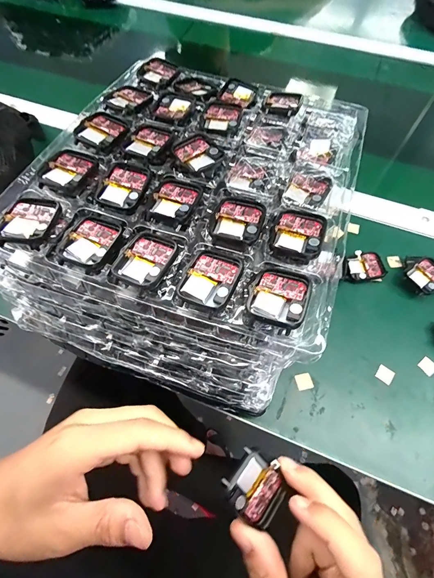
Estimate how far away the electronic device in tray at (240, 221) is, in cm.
21.8
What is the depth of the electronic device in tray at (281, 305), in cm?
18.9
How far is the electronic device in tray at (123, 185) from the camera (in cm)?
23.6
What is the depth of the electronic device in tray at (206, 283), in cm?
19.9
